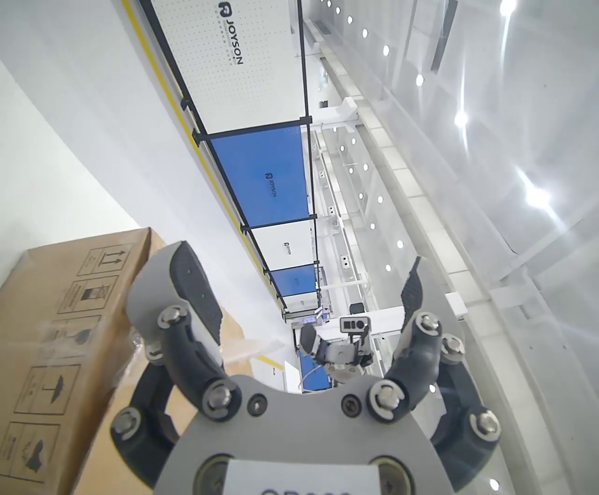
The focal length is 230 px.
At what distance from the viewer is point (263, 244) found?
12.632ft

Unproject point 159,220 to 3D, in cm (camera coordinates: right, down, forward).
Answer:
(-97.2, -18.7, 146.3)

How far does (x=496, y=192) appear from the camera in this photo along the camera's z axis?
409.8 cm

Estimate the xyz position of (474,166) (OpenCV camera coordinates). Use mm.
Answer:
(3458, -1667, 4407)

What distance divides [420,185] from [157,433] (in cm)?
699.9

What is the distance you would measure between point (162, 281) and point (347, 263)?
761.1 centimetres

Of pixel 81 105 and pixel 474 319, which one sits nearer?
pixel 81 105

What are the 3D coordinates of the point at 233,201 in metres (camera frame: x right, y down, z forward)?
(-0.981, -0.638, 3.070)

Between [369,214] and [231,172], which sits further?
[369,214]

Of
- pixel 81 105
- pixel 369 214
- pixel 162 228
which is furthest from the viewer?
pixel 369 214

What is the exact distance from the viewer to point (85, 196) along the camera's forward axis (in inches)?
12.76

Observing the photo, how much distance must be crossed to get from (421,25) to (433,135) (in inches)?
95.94

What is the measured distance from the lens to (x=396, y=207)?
656.8 centimetres

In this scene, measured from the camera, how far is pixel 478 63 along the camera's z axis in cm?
372.9

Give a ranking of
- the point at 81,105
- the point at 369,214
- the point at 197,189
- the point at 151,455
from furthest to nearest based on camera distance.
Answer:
the point at 369,214, the point at 197,189, the point at 81,105, the point at 151,455

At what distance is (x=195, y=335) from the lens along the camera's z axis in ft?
0.247

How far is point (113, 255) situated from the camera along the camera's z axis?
210mm

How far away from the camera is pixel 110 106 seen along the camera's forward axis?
1147mm

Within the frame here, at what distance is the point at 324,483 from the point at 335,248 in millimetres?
7526

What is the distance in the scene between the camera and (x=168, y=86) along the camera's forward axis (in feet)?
5.821

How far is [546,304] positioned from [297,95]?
5.000 m

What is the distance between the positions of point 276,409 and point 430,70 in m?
6.835

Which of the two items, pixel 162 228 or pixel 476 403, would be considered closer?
pixel 476 403
